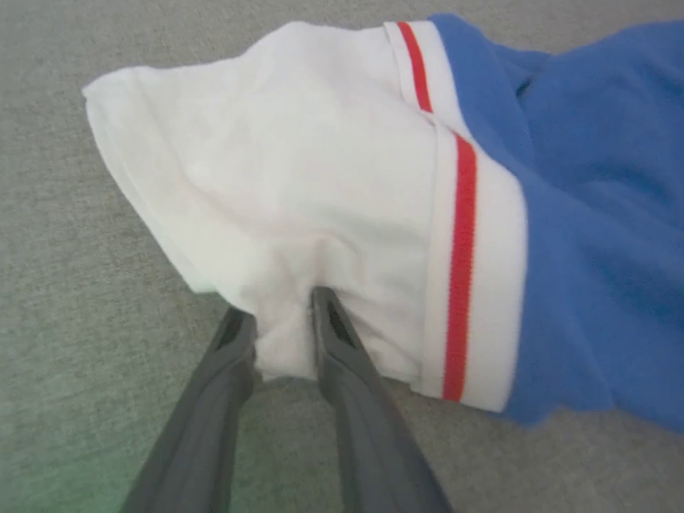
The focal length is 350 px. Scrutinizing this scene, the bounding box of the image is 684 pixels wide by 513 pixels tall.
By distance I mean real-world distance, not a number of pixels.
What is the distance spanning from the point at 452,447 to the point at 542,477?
0.092ft

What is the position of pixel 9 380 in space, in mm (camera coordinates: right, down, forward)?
(-86, 33, 81)

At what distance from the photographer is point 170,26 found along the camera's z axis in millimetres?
148

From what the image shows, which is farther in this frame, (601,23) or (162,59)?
(601,23)

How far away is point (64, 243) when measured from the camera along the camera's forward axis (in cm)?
9.8

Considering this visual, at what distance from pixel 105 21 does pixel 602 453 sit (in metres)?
0.248

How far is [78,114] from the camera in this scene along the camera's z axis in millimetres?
118

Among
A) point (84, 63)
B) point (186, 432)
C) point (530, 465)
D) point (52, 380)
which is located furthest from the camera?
point (84, 63)

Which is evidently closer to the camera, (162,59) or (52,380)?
(52,380)

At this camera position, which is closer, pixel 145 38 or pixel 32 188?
pixel 32 188

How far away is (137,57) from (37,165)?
6.4 centimetres

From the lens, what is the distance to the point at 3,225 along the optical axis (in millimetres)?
96

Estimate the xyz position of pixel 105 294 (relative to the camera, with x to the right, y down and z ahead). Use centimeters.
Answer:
(-6.8, 1.1, 9.4)

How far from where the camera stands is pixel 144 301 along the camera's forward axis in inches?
3.77

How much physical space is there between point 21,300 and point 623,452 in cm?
18.0

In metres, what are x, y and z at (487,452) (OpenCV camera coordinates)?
(0.041, 0.055, 0.105)

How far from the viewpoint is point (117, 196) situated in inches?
4.22

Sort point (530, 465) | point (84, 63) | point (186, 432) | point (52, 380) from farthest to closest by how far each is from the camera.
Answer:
point (84, 63) → point (530, 465) → point (52, 380) → point (186, 432)

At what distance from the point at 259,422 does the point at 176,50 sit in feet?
0.493

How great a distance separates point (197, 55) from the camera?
14.3 centimetres

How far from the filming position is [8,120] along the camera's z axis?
0.113m

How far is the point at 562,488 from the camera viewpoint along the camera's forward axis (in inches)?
4.13

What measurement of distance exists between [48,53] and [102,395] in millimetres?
144
